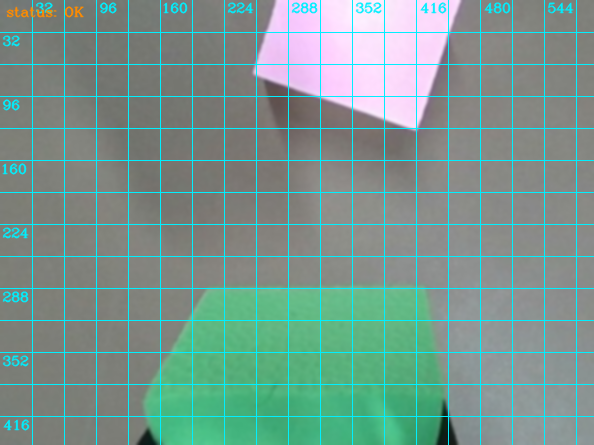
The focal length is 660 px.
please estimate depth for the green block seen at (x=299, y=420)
5.0 inches
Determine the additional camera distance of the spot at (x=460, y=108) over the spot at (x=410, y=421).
6.6 inches
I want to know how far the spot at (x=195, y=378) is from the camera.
5.3 inches
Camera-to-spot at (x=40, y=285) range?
12.2 inches
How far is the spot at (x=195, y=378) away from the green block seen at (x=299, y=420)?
0.9 inches
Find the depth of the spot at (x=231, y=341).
5.8 inches
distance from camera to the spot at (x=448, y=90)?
11.4 inches
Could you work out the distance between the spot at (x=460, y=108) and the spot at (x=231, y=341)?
7.3 inches
